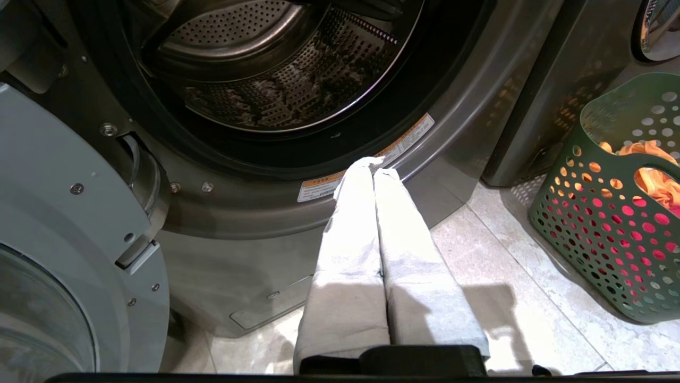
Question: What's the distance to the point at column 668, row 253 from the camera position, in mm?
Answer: 527

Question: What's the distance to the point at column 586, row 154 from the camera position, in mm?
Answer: 585

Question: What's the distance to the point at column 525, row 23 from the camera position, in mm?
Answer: 469

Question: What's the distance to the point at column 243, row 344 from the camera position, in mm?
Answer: 720

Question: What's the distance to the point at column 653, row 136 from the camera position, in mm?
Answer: 717

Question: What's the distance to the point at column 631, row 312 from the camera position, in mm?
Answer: 653

